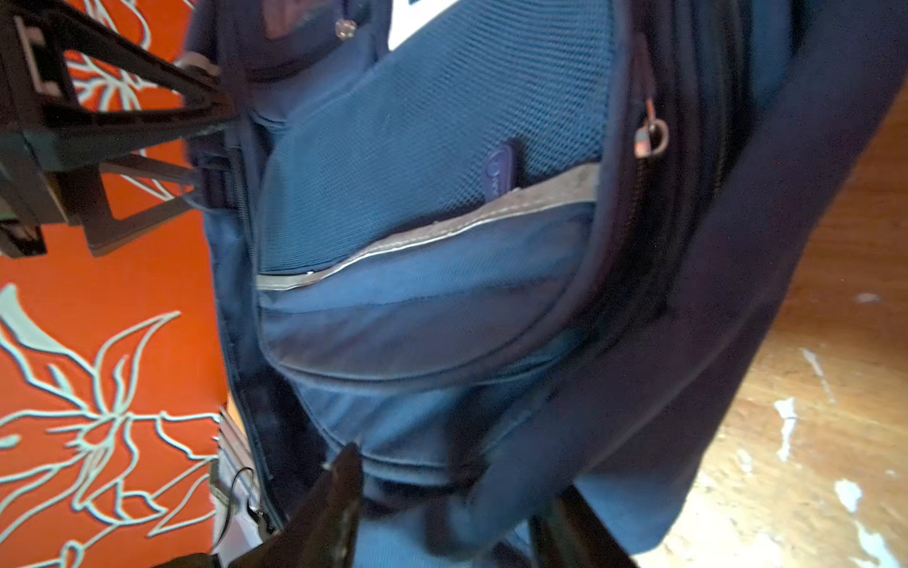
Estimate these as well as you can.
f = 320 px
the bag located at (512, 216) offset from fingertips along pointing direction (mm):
31
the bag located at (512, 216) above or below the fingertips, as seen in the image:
above
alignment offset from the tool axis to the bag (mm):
right 22, up 59
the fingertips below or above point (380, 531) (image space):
above
